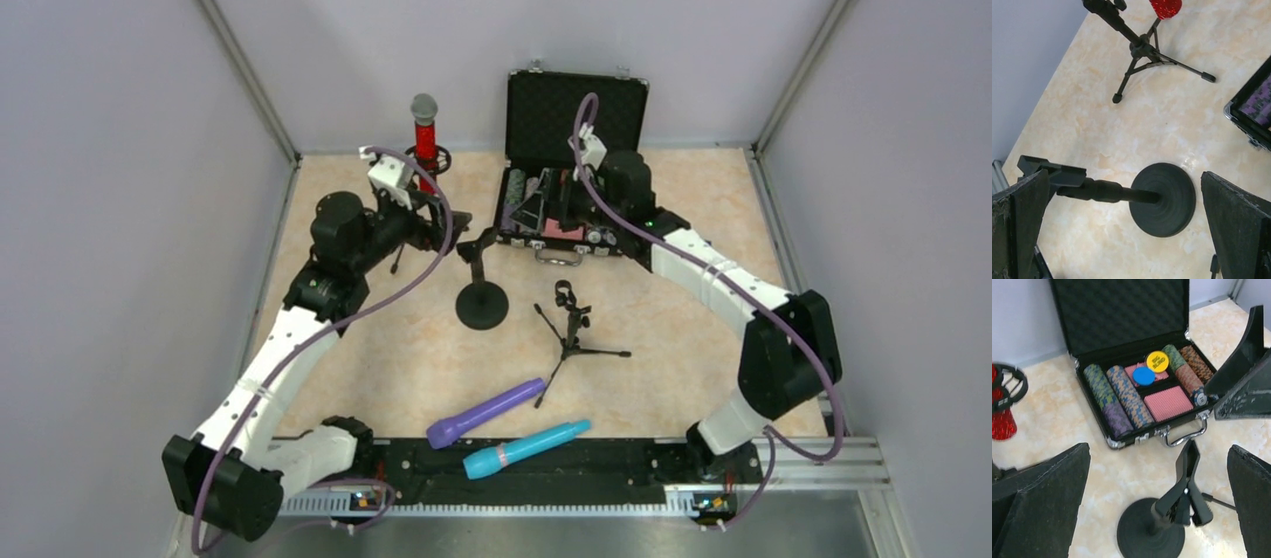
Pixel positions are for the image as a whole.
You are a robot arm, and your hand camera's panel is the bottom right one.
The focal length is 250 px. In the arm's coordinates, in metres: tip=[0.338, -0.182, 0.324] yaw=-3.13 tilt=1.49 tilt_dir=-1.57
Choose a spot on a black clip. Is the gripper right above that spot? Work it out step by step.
Black clip: pixel (1186, 479)
Spot straight below the gripper: (1131, 540)
Gap right in the picture ≈ 0.038 m
Gap up in the picture ≈ 0.016 m
Picture right, in the arm's axes = (cos(yaw), sin(yaw)) = (cos(-3.13), sin(-3.13)) = (-1.000, -0.012)
Picture up, in the arm's axes = (-sin(yaw), cos(yaw)) = (0.012, -1.000)
Move = gap right * picture right + gap up * picture up = 0.038 * (-1.000, -0.012) + 0.016 * (0.012, -1.000) = (-0.038, -0.016) m
New position = tip + move = (0.338, -0.182) + (-0.038, -0.016) = (0.300, -0.198) m
Distance to move = sqrt((-0.038)^2 + (-0.016)^2) = 0.041 m
Lined up (within 0.02 m)? 0.041 >= 0.02, so no
